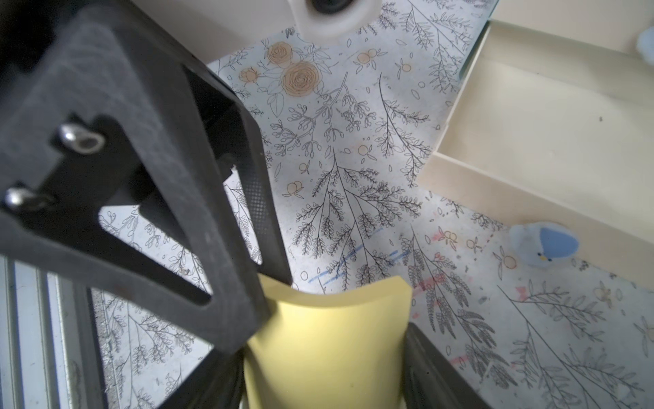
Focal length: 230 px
Prompt: the depth at the open bottom drawer seen at (530, 123), in cm?
Response: 18.4 centimeters.

Prompt: What's the distance from my viewpoint to pixel (427, 342), in cm?
Response: 8.0 centimeters.

Prompt: which of pixel (274, 339) and pixel (437, 67) does the camera see from farther away
Response: Pixel (437, 67).

